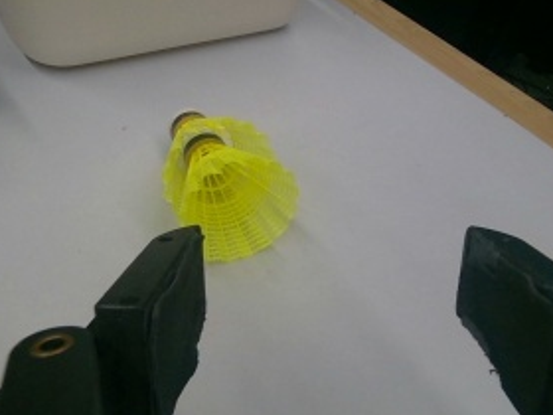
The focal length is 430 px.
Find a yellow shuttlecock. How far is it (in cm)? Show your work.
Position in the image: (230, 188)
Edges: (176, 212), (271, 148)
Span in pixels = √((271 − 176)² + (212 − 148)²) = 115 px
Physical span ≈ 6.5 cm
Distance from the camera = focal length × physical span ÷ span in pixels = 430 × 6.5 ÷ 115 = 24.3 cm
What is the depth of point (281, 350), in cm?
21.0
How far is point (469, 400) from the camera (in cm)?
21.1
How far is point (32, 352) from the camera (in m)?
0.063
